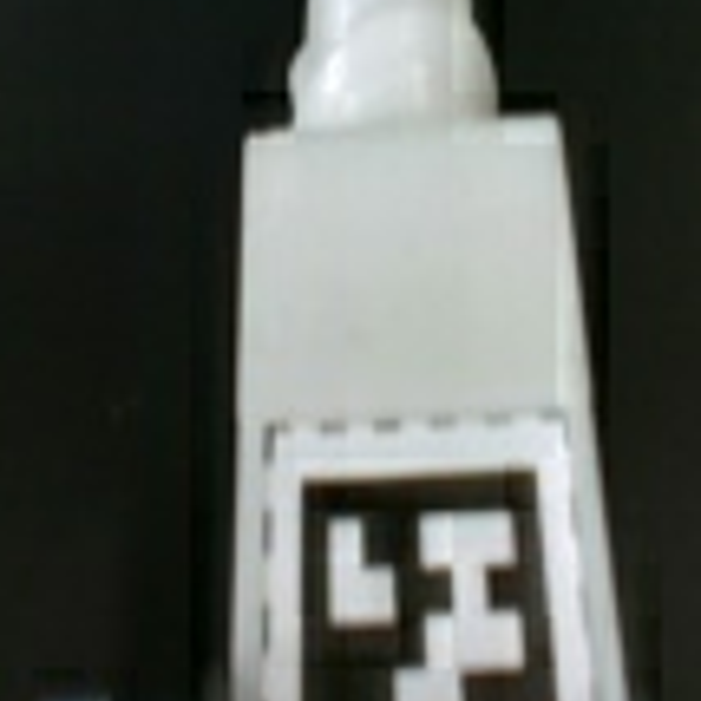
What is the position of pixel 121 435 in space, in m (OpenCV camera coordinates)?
(-0.028, 0.006, 0.125)

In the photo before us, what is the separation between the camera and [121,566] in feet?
0.39

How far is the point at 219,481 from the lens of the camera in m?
0.12

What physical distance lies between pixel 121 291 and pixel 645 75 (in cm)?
7.1

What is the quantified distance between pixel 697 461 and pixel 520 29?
0.04m

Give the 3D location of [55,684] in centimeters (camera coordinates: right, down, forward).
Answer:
(-3.2, 2.0, 11.5)

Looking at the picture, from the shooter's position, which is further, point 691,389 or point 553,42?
point 553,42

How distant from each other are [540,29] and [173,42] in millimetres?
52

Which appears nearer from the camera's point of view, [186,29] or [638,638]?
[638,638]

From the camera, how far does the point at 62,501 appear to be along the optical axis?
0.12 metres

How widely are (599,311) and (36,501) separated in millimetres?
68

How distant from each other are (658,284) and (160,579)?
0.204ft

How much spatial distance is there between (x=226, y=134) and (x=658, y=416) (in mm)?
60

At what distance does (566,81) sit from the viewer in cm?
13.8

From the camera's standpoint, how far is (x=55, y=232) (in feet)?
0.45

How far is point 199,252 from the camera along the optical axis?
0.13 m

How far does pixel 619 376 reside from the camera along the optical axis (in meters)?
0.12

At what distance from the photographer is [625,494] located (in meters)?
0.12

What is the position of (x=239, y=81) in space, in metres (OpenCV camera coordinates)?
(-0.016, -0.021, 0.143)

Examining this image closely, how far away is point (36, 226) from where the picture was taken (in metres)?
0.14
